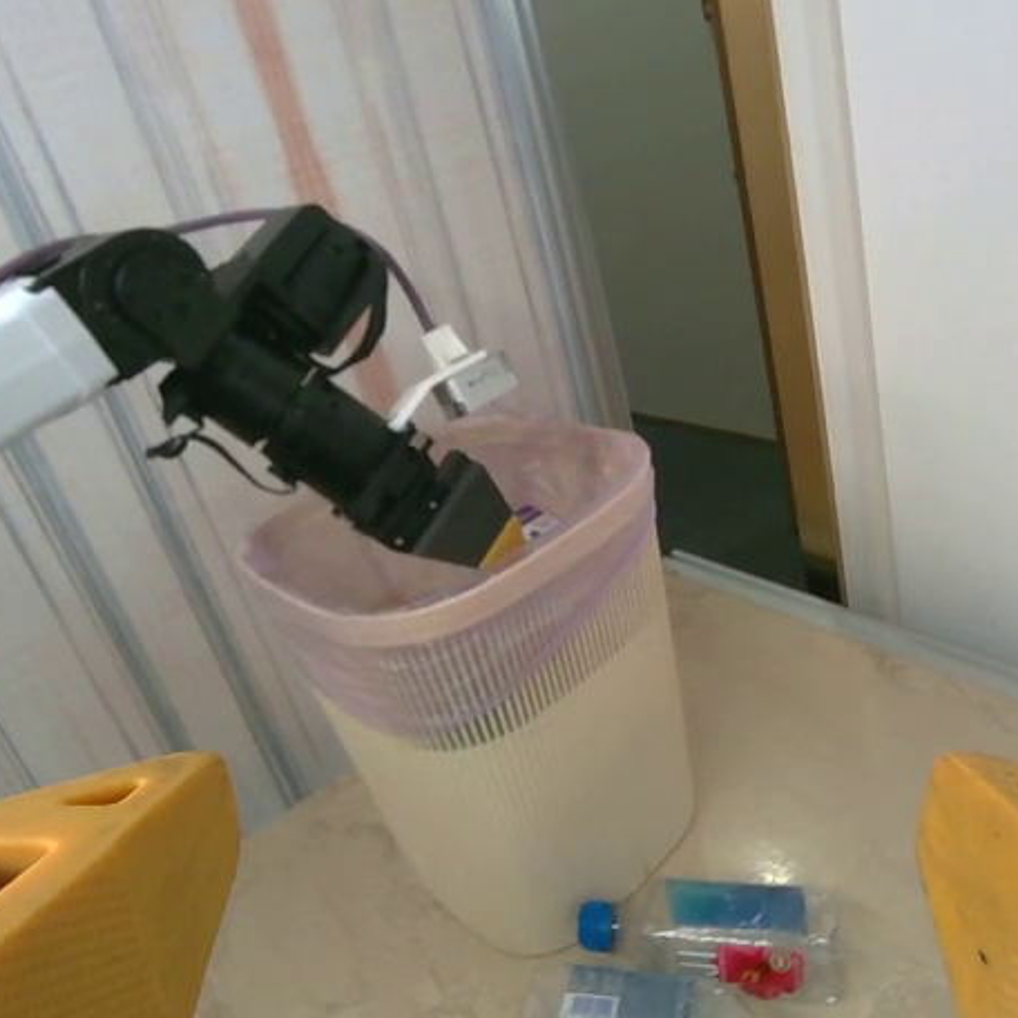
- is the bottle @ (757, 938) more than 0.03 m across
Return a boolean.
- True
- For the bottle to end up at the blue cap @ (599, 927), does it shift right or left?
- Left
- vertically in the picture, does the pale pink bin @ (503, 704) go down or up to reach the bottle?
- Down
- To reach the pale pink bin @ (503, 704) in this image, which way should the blue cap @ (599, 927) go vertically?
- Up
- in the frame, does the bottle sit left or right of the pale pink bin @ (503, 704)?
- Right
